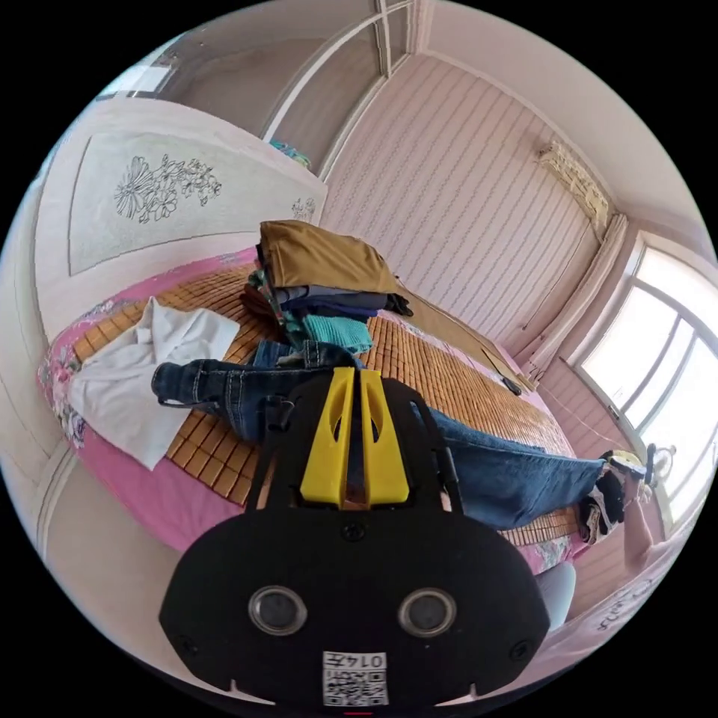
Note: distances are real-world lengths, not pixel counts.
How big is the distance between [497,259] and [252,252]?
6.949 ft

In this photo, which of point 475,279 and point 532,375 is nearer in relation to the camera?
point 532,375

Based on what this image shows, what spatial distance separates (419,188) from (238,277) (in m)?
1.756

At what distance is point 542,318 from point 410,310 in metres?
1.886

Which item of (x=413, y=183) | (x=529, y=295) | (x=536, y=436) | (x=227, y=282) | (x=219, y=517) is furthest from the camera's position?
(x=529, y=295)

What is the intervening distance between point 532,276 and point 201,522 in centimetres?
275.7

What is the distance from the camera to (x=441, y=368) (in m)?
0.884

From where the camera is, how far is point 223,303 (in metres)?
0.538

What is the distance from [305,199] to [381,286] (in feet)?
4.346

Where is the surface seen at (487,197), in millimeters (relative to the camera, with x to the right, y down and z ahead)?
(1162, -1557, 1348)

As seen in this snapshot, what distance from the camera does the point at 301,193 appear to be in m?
1.133

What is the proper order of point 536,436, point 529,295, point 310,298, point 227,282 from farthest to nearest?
point 529,295, point 536,436, point 227,282, point 310,298

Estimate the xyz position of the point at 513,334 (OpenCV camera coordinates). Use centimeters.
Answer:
(179.7, -37.3, 208.9)

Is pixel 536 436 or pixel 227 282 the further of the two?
pixel 536 436

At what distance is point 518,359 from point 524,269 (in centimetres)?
105.2

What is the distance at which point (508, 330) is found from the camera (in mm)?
2074

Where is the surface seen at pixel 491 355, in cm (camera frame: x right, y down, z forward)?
(108.4, -9.0, 156.3)

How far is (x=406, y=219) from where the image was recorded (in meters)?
1.637

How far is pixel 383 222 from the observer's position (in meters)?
1.686

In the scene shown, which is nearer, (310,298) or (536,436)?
(310,298)

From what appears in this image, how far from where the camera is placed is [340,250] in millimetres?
488

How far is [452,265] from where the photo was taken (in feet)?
5.938

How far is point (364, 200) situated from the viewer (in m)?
1.576
